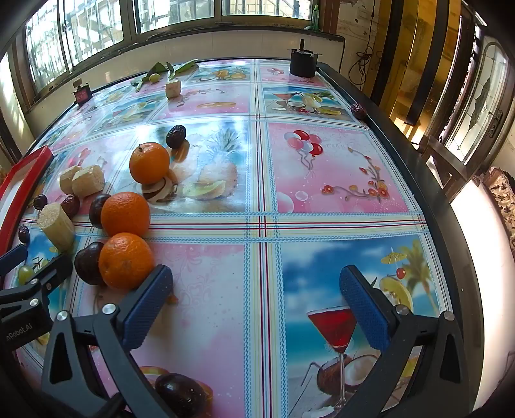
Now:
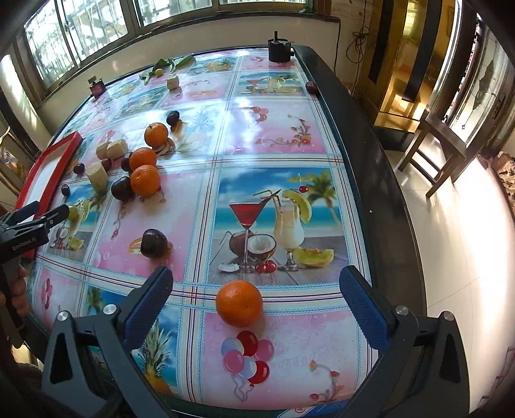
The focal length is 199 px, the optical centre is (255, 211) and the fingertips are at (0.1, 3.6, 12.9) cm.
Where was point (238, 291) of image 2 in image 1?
out of view
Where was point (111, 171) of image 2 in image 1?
[80, 218]
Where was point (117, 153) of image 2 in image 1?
[88, 188]
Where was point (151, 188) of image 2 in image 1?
[138, 279]
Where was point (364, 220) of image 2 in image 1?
[455, 301]
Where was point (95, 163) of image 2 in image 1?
[53, 205]
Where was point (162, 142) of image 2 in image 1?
[159, 177]
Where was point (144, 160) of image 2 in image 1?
[124, 219]
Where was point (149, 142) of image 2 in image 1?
[137, 175]
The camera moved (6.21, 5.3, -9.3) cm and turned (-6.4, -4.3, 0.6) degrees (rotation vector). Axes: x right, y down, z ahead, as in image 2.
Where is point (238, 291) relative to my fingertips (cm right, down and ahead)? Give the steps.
Match in image 1: out of view, so can't triangulate
Depth by eye: about 12.5 cm
Right of the camera: about -1.2 cm
Down from the camera: about 5.3 cm
From the fingertips = (right, down, depth) - fingertips = (-1.2, 5.3, 12.5) - (0.1, 3.6, 12.9) = (-1.3, 1.7, -0.4) cm
Between the fingers? maybe
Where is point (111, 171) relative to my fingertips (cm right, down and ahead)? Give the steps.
Match in image 1: (80, 218)
Lens distortion: too large to triangulate
Depth by eye: about 23.5 cm
Right of the camera: about -21.4 cm
Down from the camera: about -6.0 cm
From the fingertips = (right, down, depth) - fingertips = (-21.4, -6.0, 23.5) - (0.1, 3.6, 12.9) = (-21.5, -9.6, 10.6) cm
Between the fingers? no
